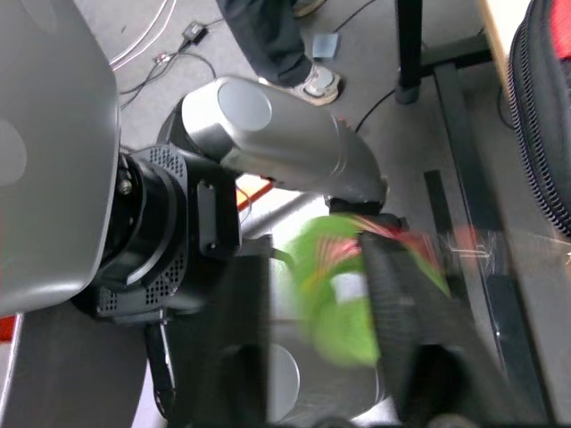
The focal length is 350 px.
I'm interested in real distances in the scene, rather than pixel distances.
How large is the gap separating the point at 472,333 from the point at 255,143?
25.7 centimetres

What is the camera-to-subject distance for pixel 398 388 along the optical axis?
0.064 metres

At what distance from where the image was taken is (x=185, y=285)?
6.74 inches

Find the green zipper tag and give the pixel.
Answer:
(343, 295)

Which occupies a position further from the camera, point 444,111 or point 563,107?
point 444,111

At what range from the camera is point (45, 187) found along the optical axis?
0.109 meters

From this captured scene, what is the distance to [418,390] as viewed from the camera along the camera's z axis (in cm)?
6.4

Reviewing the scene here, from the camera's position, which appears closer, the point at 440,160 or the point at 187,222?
the point at 187,222

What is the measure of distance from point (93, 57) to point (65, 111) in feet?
0.101

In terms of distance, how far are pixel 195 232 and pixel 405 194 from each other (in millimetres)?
810

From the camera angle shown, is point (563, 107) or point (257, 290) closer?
point (257, 290)

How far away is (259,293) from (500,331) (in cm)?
78.2

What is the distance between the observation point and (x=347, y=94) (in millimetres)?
1018

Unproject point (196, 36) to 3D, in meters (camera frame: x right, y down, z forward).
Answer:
(-0.285, -0.605, 1.190)

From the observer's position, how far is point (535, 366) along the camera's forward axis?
681 millimetres

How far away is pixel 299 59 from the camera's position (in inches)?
34.99

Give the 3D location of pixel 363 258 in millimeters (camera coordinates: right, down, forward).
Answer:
(21, 11, 90)

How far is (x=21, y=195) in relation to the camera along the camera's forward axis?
10.3cm
